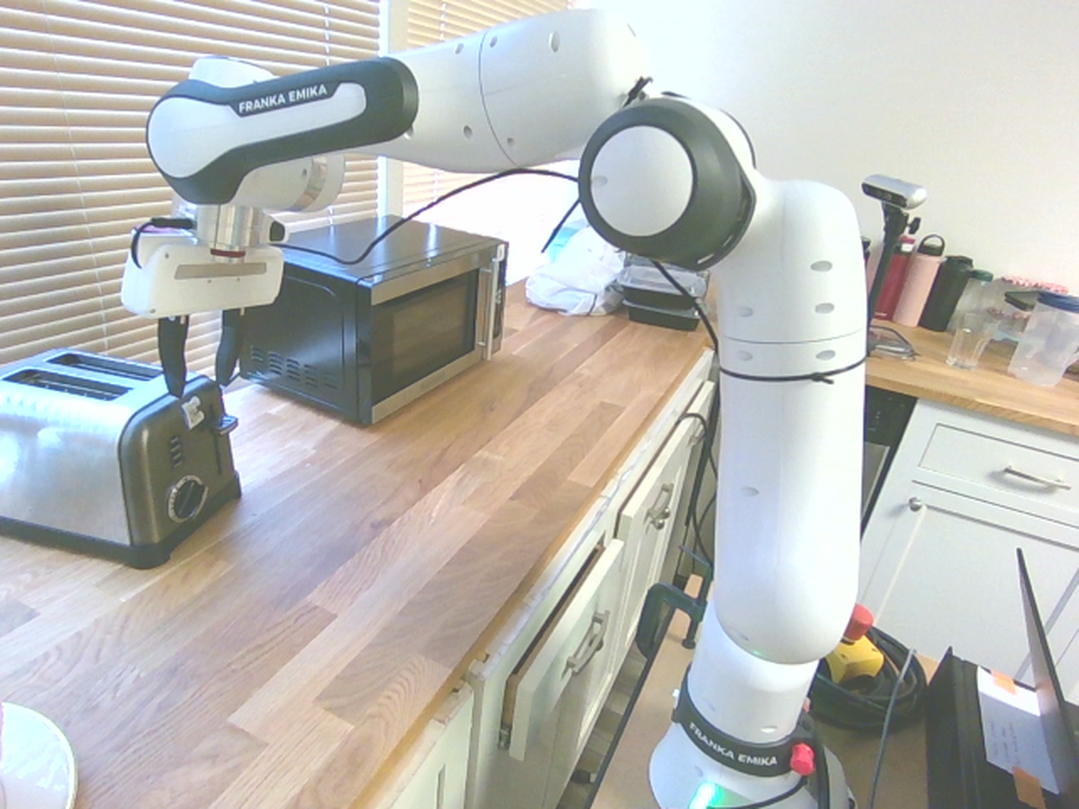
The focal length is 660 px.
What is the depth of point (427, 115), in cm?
50.1
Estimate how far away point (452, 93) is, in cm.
49.7
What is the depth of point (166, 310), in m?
0.66
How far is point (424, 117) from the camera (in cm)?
50.1
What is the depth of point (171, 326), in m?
0.69
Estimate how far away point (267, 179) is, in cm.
58.5
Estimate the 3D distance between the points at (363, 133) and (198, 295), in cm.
30.9
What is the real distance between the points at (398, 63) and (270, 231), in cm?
32.4
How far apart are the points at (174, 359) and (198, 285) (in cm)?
8.5
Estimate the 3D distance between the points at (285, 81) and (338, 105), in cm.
4.9
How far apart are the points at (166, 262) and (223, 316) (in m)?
0.14
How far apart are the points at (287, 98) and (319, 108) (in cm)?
2.8
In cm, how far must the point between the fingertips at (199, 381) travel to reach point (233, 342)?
5.9
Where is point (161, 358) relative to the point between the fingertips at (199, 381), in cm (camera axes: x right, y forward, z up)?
-1.3, -5.5, 2.4
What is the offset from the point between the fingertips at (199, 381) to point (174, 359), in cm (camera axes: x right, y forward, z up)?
0.4, -6.0, 2.1
